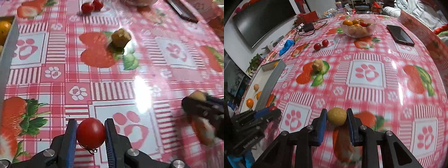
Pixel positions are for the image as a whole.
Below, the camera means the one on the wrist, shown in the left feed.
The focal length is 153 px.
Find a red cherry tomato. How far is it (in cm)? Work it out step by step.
Pixel: (91, 133)
Endpoints: (78, 124), (103, 143)
Size in the image = √((103 − 78)² + (143 − 124)²) = 31 px
True size ≈ 2.2 cm
Depth = focal length × true size ÷ size in the image = 153 × 2.2 ÷ 31 = 10.9 cm
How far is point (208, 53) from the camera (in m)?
0.255
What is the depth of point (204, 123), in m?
0.162
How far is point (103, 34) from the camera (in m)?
0.231
